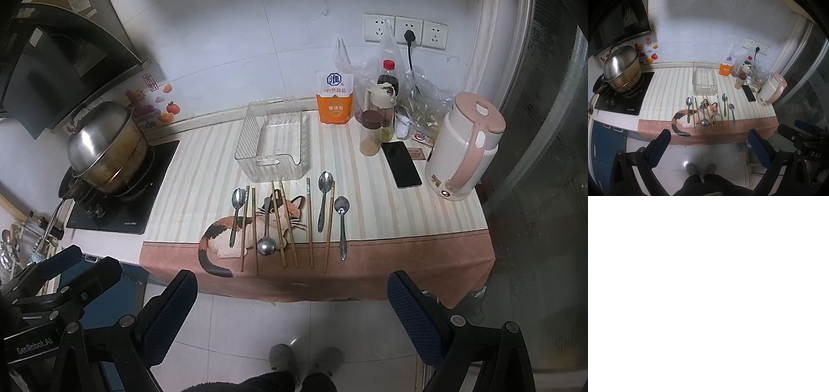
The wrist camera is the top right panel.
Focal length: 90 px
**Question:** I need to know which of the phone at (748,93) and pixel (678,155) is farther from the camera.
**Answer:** Of the phone at (748,93) and pixel (678,155), the one sitting further away is pixel (678,155).

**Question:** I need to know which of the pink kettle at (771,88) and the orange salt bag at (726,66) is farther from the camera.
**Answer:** Of the pink kettle at (771,88) and the orange salt bag at (726,66), the one sitting further away is the orange salt bag.

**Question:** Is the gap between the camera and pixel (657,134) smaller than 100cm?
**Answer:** Yes

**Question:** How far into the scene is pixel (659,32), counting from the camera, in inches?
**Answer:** The distance from the camera to pixel (659,32) is 17.4in.

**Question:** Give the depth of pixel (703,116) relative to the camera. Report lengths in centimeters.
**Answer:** Pixel (703,116) appears at a camera distance of 52.7cm.

